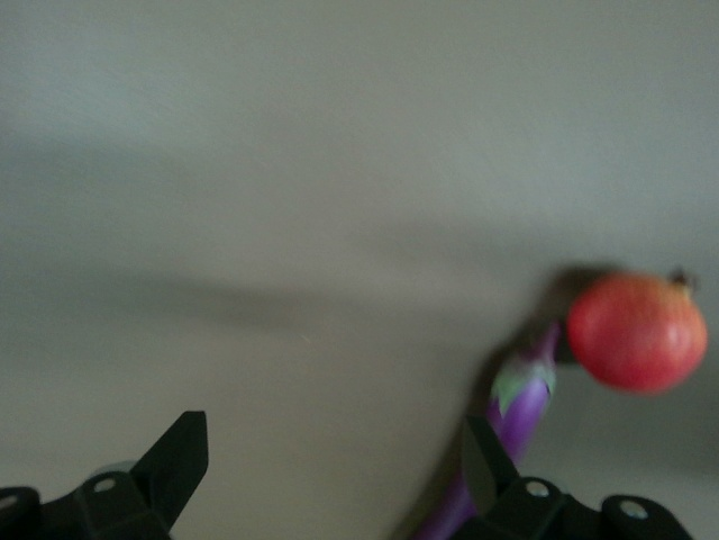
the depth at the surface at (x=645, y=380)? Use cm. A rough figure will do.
27 cm.
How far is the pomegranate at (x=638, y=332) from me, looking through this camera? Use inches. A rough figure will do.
11 in.
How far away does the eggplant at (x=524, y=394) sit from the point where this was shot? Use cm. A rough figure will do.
29 cm.
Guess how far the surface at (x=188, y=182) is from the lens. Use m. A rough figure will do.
0.27 m.
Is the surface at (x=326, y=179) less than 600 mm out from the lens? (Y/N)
Y.
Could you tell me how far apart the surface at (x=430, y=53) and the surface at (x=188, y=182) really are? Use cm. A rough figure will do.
17 cm.
